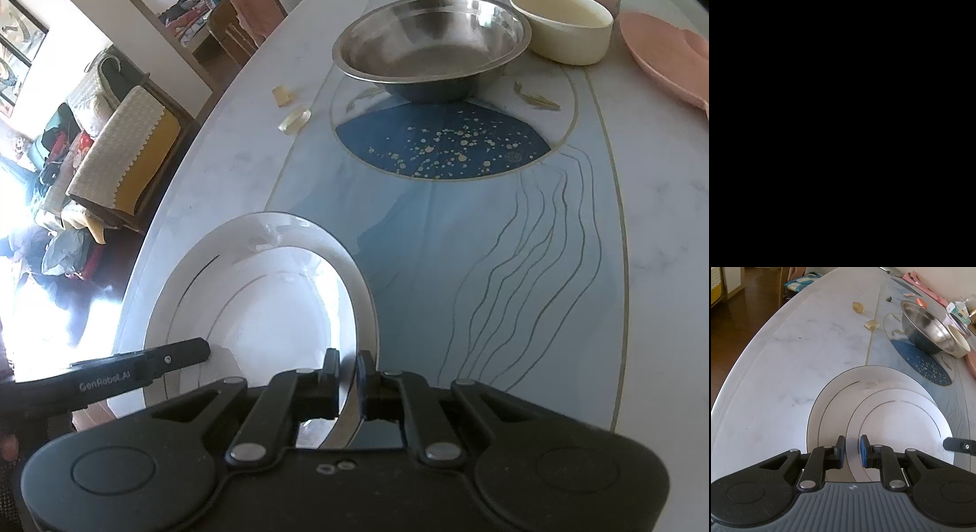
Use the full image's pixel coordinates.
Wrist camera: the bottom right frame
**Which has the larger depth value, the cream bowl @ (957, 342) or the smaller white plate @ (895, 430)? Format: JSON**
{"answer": "cream bowl"}

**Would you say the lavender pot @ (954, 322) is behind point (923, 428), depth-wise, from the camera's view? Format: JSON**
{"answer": true}

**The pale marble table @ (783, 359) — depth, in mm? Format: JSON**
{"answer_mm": 211}

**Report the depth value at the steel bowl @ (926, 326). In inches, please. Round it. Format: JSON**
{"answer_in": 15}

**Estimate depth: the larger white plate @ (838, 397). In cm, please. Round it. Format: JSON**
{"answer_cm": 17}

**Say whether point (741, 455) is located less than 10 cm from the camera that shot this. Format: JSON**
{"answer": false}

